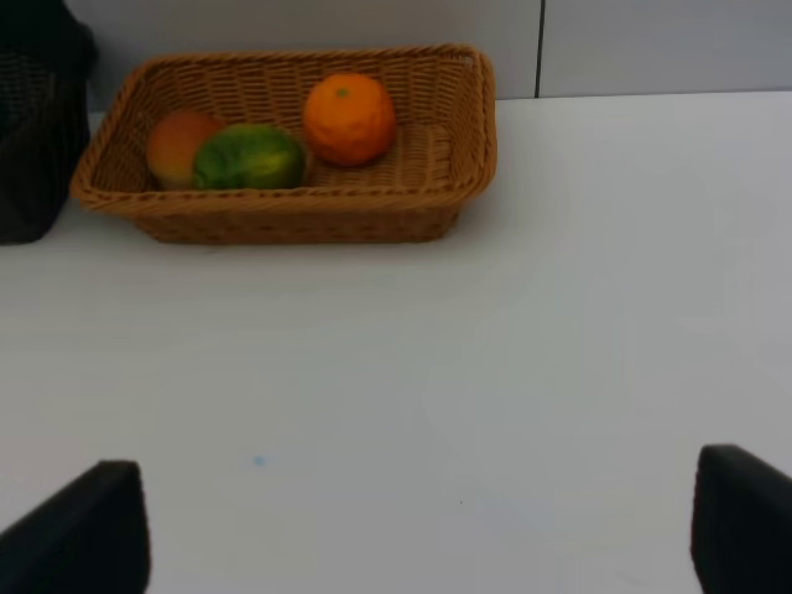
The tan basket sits 49.7 centimetres from the camera.
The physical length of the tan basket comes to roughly 28.8 centimetres.
